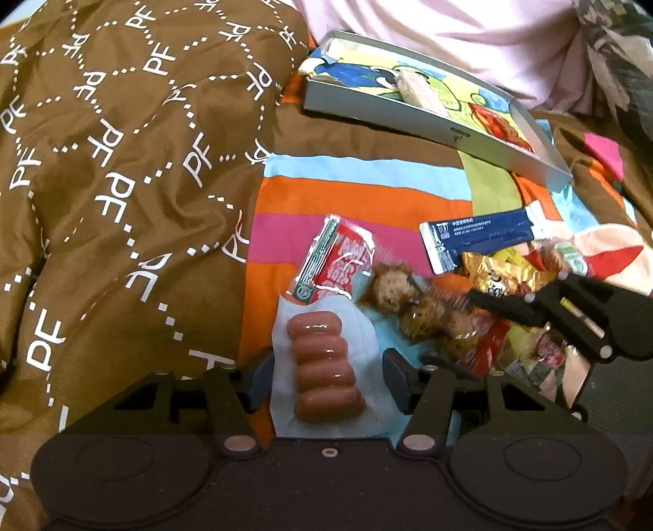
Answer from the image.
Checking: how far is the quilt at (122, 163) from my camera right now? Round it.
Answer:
16 cm
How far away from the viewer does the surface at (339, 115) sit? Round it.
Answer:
28 cm
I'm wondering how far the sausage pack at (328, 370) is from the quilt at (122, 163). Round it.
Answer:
18 cm
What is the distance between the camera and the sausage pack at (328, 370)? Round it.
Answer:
14 cm
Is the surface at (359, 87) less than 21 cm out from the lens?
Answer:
No
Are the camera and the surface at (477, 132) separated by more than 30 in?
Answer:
No
